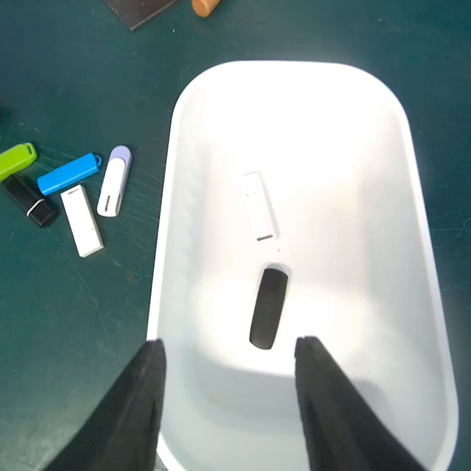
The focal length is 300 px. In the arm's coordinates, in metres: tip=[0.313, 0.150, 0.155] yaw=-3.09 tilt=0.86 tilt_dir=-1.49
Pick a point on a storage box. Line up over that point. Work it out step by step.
Storage box: at (413, 169)
Spot straight below the gripper: (228, 345)
Gap right in the picture ≈ 0.125 m
Gap up in the picture ≈ 0.106 m
Picture right, in the arm's axes = (cos(yaw), sin(yaw)) = (cos(-3.09), sin(-3.09)) = (-0.999, -0.052)
Picture up, in the arm's axes = (-sin(yaw), cos(yaw)) = (0.052, -0.999)
Move = gap right · picture right + gap up · picture up = 0.125 · (-0.999, -0.052) + 0.106 · (0.052, -0.999) = (-0.119, -0.112) m
New position = tip + move = (0.313, 0.150) + (-0.119, -0.112) = (0.194, 0.038) m
Distance to move = √((-0.119)² + (-0.112)²) = 0.163 m
Lined up to begin with (within 0.02 m)? 0.163 ≥ 0.02, so no
